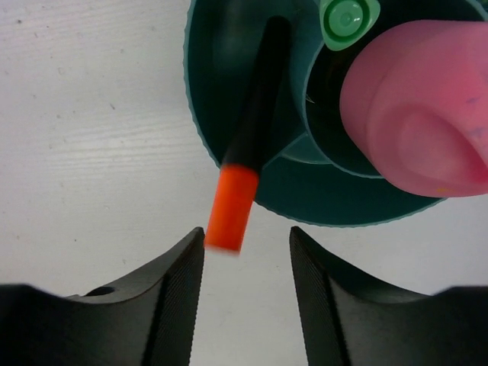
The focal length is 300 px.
Should the robot move its gripper left or right to line up with the pink highlighter at <414, 93>? -> Right.
With the gripper camera fixed, should the green cap at <346, 19> be shifted right or left to centre it horizontally? -> Left.
Vertically in the frame, which direction is the pink highlighter at <414, 93> from the green cap at <346, 19>: down or up? -> Down.
